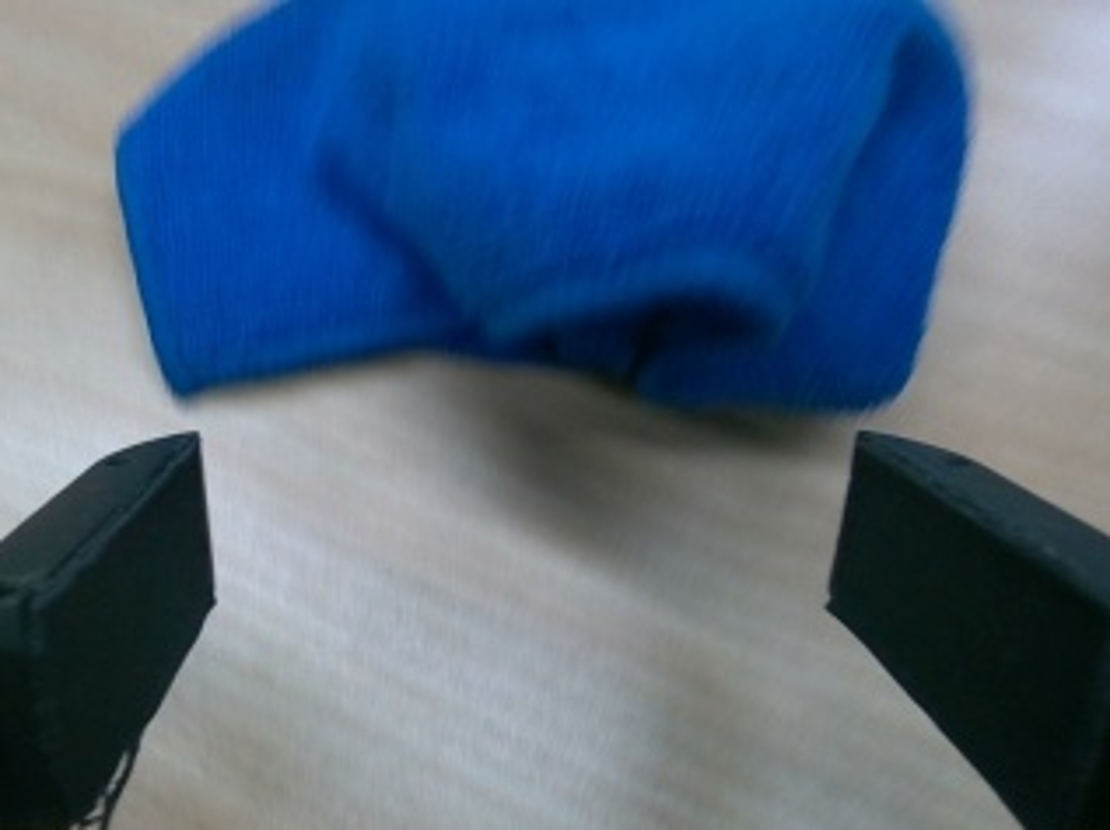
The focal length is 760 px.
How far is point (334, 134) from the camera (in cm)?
20.0
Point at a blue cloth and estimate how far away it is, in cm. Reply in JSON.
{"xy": [614, 187], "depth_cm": 13.0}
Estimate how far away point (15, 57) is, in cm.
25.5
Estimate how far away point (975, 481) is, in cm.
8.1
